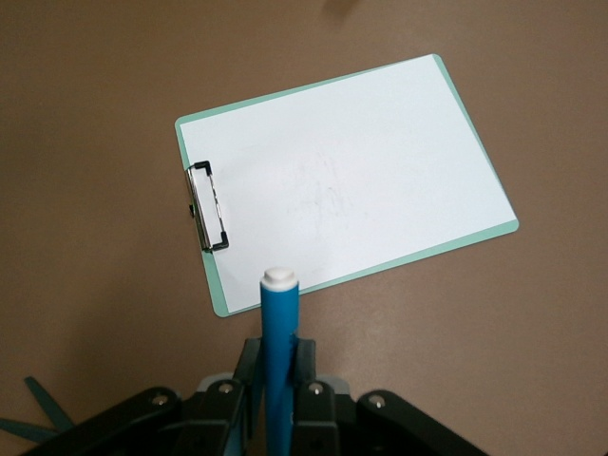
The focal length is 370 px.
### Tell me the distance between the camera and the spot at (x=93, y=75).
Along the camera's viewing axis, the spot at (x=93, y=75) is 42 cm out.

### Depth check: which is nearer the camera, the blue marker or the spot at (x=433, y=362)?
Out of the blue marker and the spot at (x=433, y=362), closest to the camera is the blue marker.

